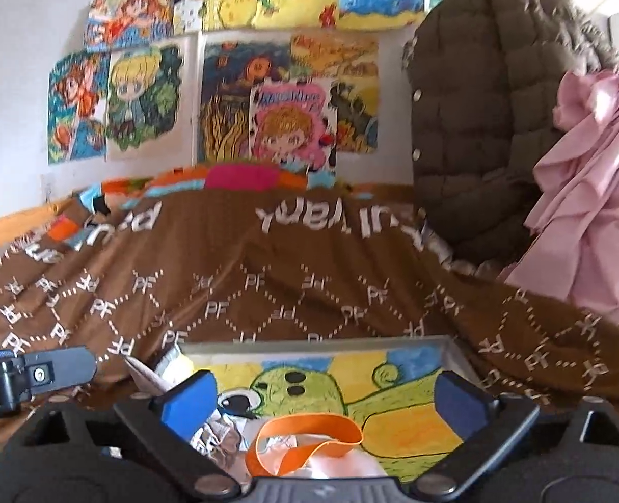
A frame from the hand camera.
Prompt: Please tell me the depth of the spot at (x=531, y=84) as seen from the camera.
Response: about 551 millimetres

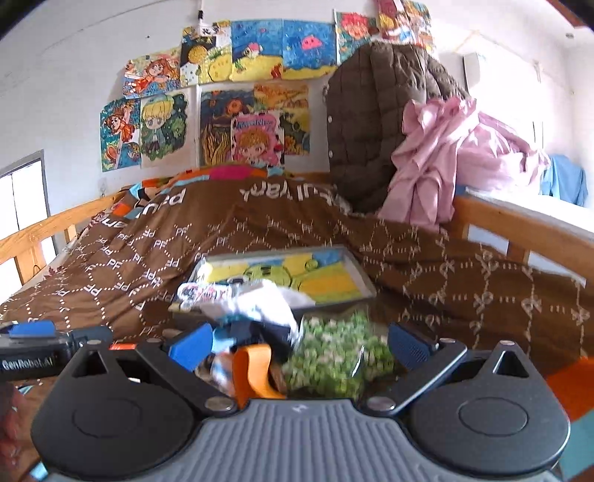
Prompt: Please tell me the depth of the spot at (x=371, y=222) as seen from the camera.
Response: about 710 millimetres

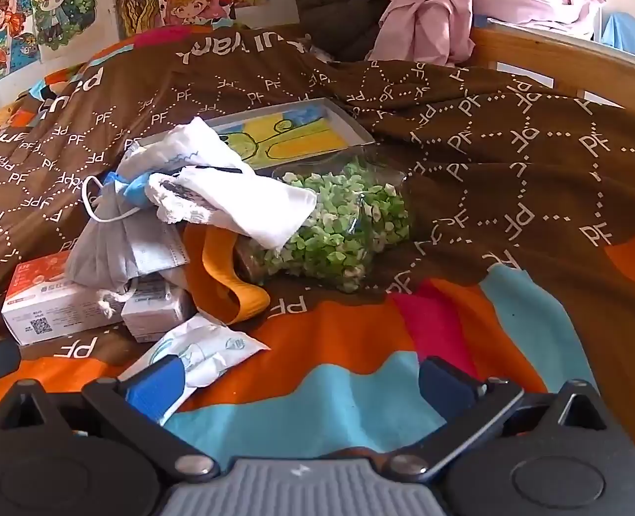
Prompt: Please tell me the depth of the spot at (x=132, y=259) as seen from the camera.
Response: about 255 millimetres

